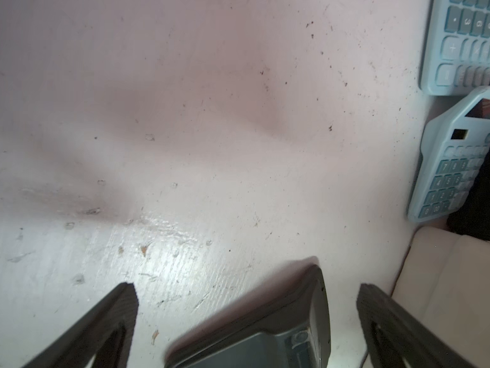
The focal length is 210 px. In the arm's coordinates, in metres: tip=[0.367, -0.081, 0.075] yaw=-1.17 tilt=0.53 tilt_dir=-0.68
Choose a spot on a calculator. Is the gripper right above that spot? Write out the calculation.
Calculator: pixel (458, 137)
Spot straight below the gripper: (217, 234)
Gap right in the image ≈ 0.255 m
Gap up in the image ≈ 0.057 m
Image right, in the arm's axes = (cos(yaw), sin(yaw)) = (cos(-1.17), sin(-1.17)) = (0.390, -0.921)
Image up, in the arm's axes = (-sin(yaw), cos(yaw)) = (0.921, 0.390)
Move = gap right × image right + gap up × image up = 0.255 × (0.390, -0.921) + 0.057 × (0.921, 0.390) = (0.152, -0.213) m
Goal = tip + move = (0.367, -0.081) + (0.152, -0.213) = (0.519, -0.294) m
Distance to move = √(0.152² + (-0.213)²) = 0.262 m
Lined up (within 0.02 m)? 0.262 ≥ 0.02, so no
